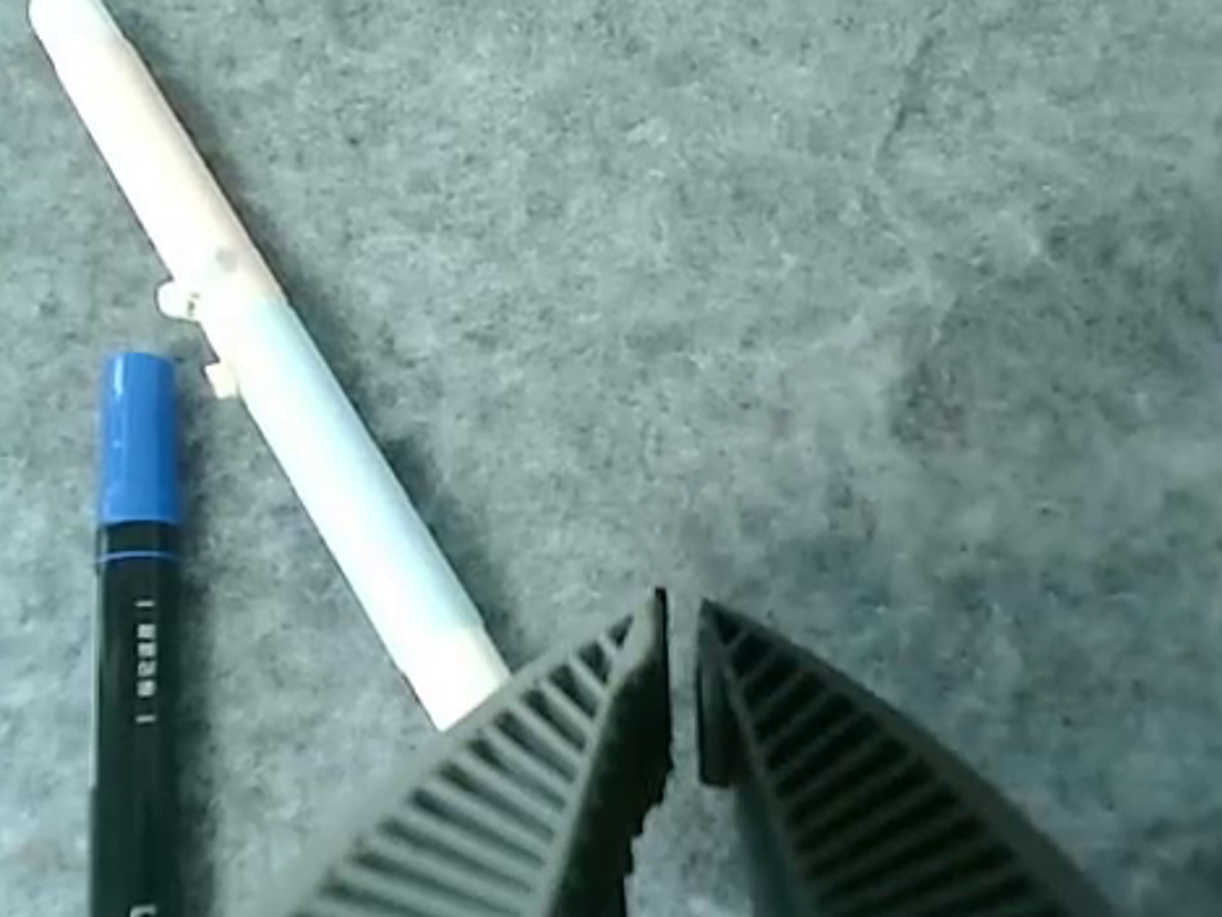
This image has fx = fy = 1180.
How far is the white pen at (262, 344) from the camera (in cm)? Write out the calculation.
Physical span ≈ 1.7 cm
Edges: (208, 378), (302, 321)
Span in pixels = √((302 − 208)² + (378 − 321)²) = 110 px
Depth = focal length × physical span ÷ span in pixels = 1180 × 1.7 ÷ 110 = 18.2 cm
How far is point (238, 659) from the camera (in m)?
0.173
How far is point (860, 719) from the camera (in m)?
0.107
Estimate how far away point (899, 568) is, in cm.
16.6
